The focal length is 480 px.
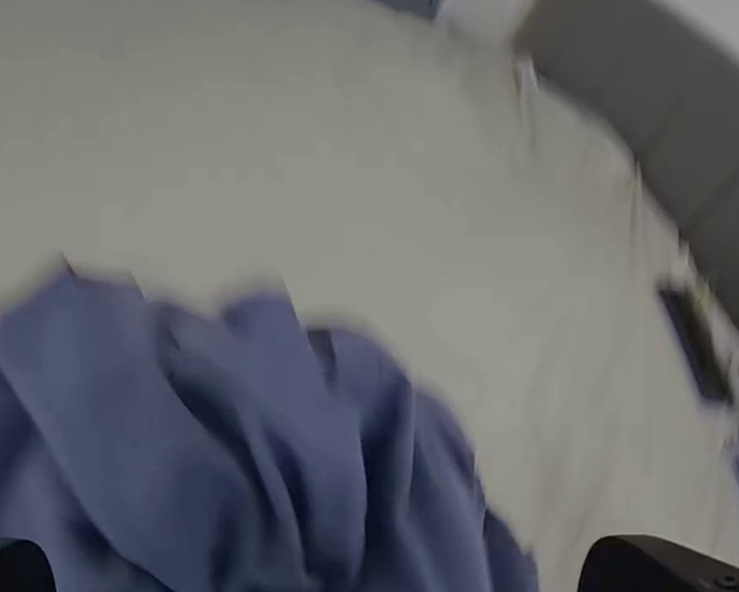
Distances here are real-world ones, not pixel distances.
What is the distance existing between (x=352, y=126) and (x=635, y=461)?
0.384m

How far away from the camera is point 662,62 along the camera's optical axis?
0.654 m

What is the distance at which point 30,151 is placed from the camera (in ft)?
0.830

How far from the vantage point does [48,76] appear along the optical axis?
302 millimetres

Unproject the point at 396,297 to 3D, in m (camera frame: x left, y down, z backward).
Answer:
(-0.018, 0.001, -0.324)

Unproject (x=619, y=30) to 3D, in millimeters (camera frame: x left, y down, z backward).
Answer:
(-470, -483, -728)

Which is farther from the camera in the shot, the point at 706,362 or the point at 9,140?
the point at 706,362

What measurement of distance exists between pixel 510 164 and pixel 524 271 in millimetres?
181

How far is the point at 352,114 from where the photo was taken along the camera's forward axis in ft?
1.484

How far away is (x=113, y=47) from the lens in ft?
1.190

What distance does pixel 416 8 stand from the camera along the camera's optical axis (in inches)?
38.62

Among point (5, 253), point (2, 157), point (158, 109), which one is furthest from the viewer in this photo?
point (158, 109)

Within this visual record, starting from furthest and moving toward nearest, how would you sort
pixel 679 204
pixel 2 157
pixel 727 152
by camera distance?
pixel 679 204
pixel 727 152
pixel 2 157

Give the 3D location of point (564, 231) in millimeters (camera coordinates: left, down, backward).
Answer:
(-212, -70, -494)

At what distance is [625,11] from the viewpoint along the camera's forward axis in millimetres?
712

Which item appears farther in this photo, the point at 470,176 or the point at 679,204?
the point at 679,204

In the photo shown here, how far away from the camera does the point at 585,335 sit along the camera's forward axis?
0.398 m

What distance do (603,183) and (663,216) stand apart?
0.102 meters

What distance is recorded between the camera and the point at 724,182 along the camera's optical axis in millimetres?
567

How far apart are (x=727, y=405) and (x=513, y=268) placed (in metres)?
0.352

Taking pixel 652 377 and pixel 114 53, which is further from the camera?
pixel 652 377

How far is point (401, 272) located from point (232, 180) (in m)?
0.136

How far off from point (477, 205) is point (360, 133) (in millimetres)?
128
